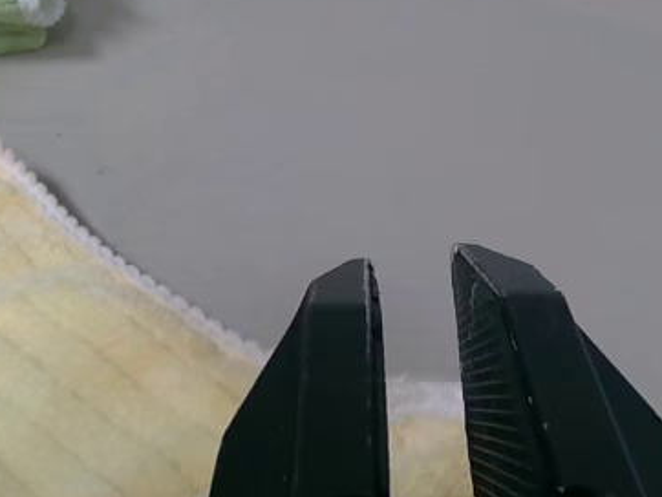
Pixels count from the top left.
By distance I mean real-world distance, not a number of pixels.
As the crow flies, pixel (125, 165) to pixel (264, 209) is 0.072 m.
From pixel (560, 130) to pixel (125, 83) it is 0.221 m.
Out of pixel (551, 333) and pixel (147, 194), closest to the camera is pixel (551, 333).
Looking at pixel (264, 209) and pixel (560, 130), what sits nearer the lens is pixel (264, 209).
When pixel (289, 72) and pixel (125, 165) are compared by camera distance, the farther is pixel (289, 72).
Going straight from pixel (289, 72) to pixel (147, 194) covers 0.130 m.
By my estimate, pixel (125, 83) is 0.377 m from the camera.
